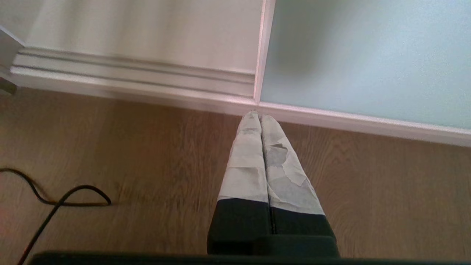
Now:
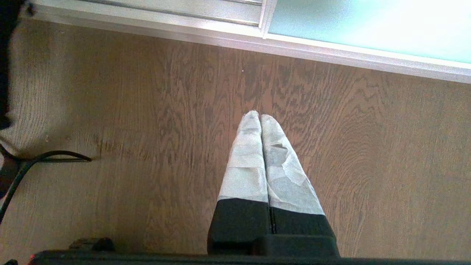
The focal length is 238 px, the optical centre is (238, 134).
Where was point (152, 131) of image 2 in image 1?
[165, 179]
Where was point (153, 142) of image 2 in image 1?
[165, 188]
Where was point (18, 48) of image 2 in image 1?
[70, 114]
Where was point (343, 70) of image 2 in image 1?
[320, 130]
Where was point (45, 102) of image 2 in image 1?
[81, 155]
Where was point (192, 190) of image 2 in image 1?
[196, 233]
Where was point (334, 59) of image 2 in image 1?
[312, 122]
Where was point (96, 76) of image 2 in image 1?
[126, 135]
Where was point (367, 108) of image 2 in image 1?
[344, 159]
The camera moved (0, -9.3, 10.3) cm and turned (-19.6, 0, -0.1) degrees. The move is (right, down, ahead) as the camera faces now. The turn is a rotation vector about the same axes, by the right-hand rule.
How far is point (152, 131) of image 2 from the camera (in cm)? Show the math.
In image 1: (165, 179)
Lens distortion: small
With the camera's turn undone = (165, 179) rotated by (19.6, 0, 0.1) degrees = (165, 97)
Parallax in y = 97 − 131 = -34 px
Pixels from centre = 97 − 134 = -37 px
Depth = (focal length × move down − pixels from centre × move ahead) ÷ parallax = (238 × (-9.3) − (-37) × 10.3) ÷ (-34) = (-2213.4 − (-381.1)) ÷ (-34) = -1832.3 ÷ (-34) = 53.9 cm
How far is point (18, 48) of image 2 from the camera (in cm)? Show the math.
In image 1: (70, 114)
Lens distortion: small
With the camera's turn undone = (70, 114) rotated by (19.6, 0, 0.1) degrees = (54, 26)
Parallax in x = 54 − 18 = 36 px
Pixels from centre = 54 − 238 = -184 px
Depth = (focal length × move right − pixels from centre × move ahead) ÷ parallax = (238 × 0 − (-184) × 10.3) ÷ 36 = (0 − (-1895.2)) ÷ 36 = 1895.2 ÷ 36 = 52.6 cm
